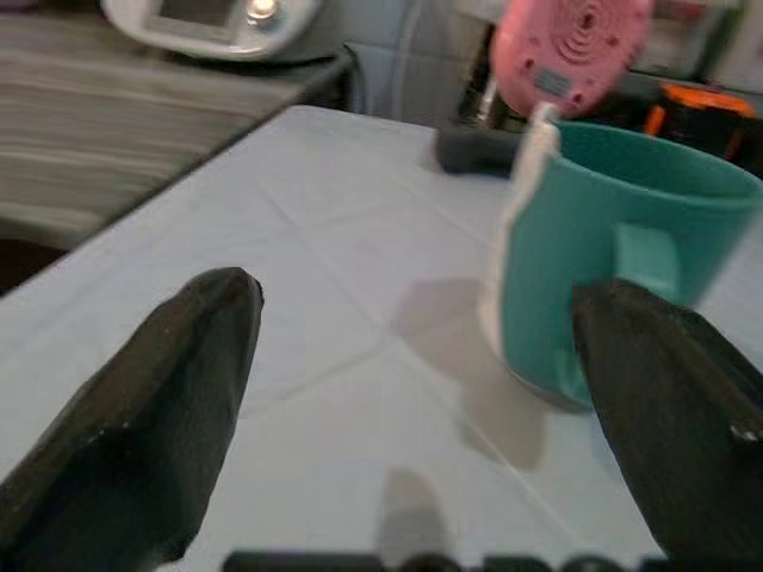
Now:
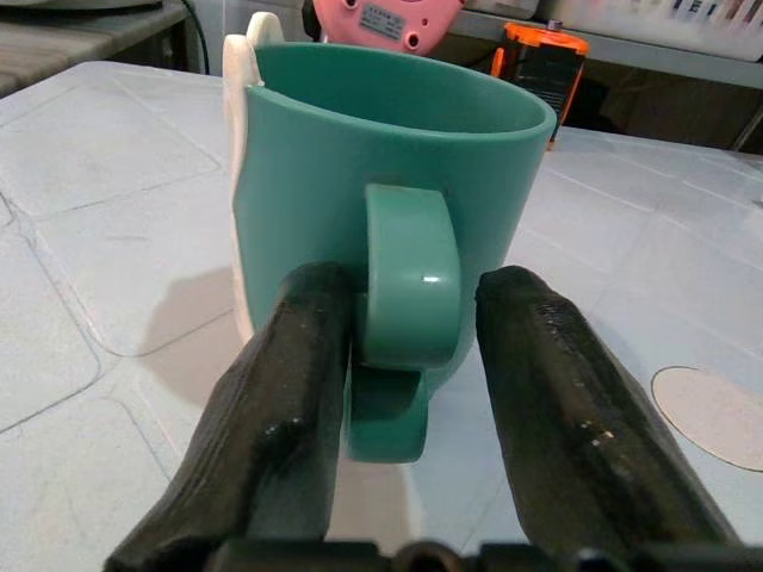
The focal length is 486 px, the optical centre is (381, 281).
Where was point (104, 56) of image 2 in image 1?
[302, 101]
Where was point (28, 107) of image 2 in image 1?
[267, 143]
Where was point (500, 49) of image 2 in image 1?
[656, 107]
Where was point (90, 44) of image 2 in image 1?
[293, 91]
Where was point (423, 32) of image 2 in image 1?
[588, 91]
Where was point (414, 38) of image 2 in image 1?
[579, 96]
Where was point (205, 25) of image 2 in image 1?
[365, 72]
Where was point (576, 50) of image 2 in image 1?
[739, 112]
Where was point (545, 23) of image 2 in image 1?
[705, 83]
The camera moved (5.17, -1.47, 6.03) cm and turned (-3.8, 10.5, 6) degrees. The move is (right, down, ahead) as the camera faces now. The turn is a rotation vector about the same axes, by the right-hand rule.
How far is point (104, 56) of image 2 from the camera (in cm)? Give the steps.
Same point in image 1: (302, 101)
Lens distortion: small
Corrected for the turn = (302, 101) rotated by (3.8, -10.5, -6) degrees = (181, 68)
Shift in x = 181 - 104 = 77 px
Pixels from centre = 181 - 381 = -200 px
Depth = (focal length * move right - pixels from centre * move ahead) / shift = (486 * 5.17 - (-200) * 6.03) / 77 = (2512.62 - (-1206)) / 77 = 3718.62 / 77 = 48.3 cm
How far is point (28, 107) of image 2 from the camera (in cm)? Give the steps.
Same point in image 1: (267, 143)
Lens distortion: small
Corrected for the turn = (267, 143) rotated by (3.8, -10.5, -6) degrees = (147, 116)
Shift in x = 147 - 28 = 119 px
Pixels from centre = 147 - 381 = -234 px
Depth = (focal length * move right - pixels from centre * move ahead) / shift = (486 * 5.17 - (-234) * 6.03) / 119 = (2512.62 - (-1411.02)) / 119 = 3923.64 / 119 = 33.0 cm
